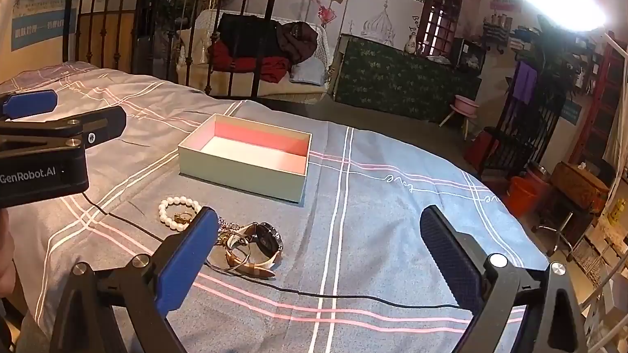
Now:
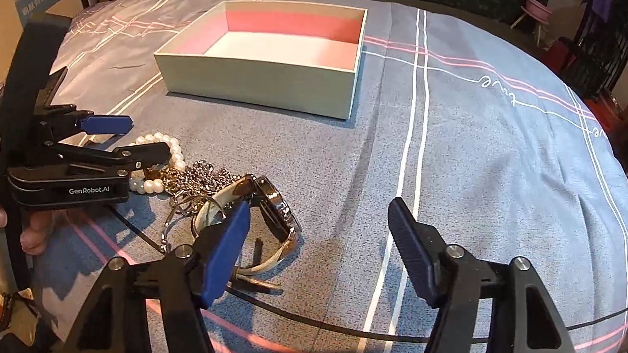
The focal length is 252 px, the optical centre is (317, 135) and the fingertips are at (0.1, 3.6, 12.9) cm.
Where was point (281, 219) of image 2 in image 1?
[275, 241]
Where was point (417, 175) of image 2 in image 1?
[340, 230]
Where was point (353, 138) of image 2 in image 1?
[303, 212]
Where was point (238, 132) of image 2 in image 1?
[237, 205]
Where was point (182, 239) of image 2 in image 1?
[214, 256]
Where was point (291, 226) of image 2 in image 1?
[279, 247]
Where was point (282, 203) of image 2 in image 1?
[276, 234]
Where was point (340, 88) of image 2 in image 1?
[296, 184]
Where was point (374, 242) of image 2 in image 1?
[319, 259]
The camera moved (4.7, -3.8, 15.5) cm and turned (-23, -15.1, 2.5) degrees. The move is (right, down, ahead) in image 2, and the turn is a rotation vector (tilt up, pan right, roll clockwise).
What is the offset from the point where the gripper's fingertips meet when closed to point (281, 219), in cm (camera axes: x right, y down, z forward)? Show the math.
Same point in image 1: (275, 241)
Lens distortion: too large to triangulate
Depth by eye ≈ 12.6 cm
Right of the camera ≈ -1.9 cm
Down from the camera ≈ 4.4 cm
From the fingertips = (right, down, depth) - fingertips = (-1.9, 4.4, 12.6) - (0.1, 3.6, 12.9) = (-2.0, 0.8, -0.3) cm
Would closing now pinch that exact spot? yes
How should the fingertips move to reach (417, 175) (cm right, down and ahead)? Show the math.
Same point in image 1: (340, 230)
Lens distortion: too large to triangulate
Depth by eye ≈ 18.0 cm
Right of the camera ≈ 7.6 cm
Down from the camera ≈ 3.1 cm
From the fingertips = (right, down, depth) - fingertips = (7.6, 3.1, 18.0) - (0.1, 3.6, 12.9) = (7.5, -0.5, 5.1) cm
Would closing now pinch that exact spot? no
